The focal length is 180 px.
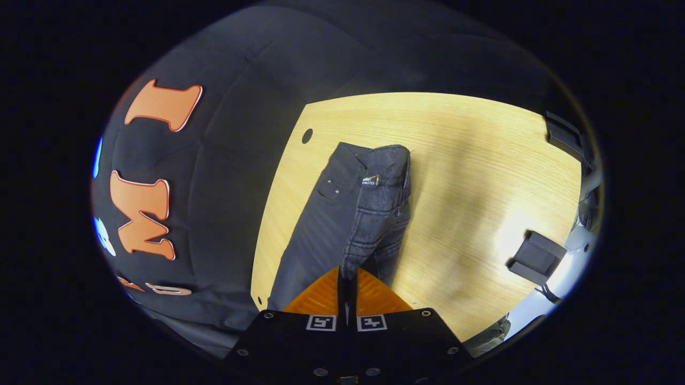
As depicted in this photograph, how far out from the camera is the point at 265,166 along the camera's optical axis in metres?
0.554

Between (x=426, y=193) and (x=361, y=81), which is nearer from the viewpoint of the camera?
(x=426, y=193)

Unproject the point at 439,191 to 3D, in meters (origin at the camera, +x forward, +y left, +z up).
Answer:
(0.197, -0.124, 0.009)

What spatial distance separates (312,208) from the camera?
37.9 cm

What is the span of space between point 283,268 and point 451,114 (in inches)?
22.10

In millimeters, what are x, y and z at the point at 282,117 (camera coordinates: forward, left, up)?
(511, 214, 313)

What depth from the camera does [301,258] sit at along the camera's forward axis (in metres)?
0.376

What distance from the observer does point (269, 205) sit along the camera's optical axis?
1.960 feet

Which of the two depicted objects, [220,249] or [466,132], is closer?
[466,132]

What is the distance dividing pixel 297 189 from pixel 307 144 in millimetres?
151

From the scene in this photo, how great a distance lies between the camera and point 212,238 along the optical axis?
491mm

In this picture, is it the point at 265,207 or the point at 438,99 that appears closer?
the point at 438,99

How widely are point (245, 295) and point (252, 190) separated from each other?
0.694m

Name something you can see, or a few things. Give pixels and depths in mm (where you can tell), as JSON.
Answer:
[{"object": "dark jeans", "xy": [369, 214]}, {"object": "wooden table", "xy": [471, 176], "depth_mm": 168}]

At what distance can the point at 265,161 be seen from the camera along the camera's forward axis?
0.547 m

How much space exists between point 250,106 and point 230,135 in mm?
121

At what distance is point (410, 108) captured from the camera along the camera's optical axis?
0.247 metres

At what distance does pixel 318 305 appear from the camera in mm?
82
